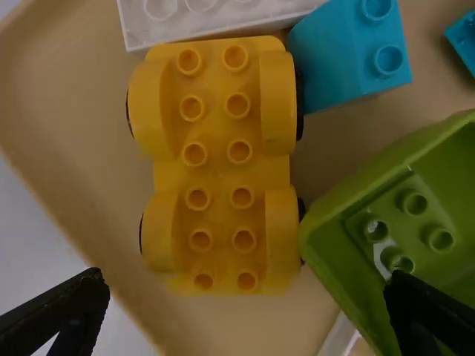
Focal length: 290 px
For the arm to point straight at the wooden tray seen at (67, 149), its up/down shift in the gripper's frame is 2.7 centimetres up.
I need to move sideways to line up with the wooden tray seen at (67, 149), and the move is 8.2 centimetres left.
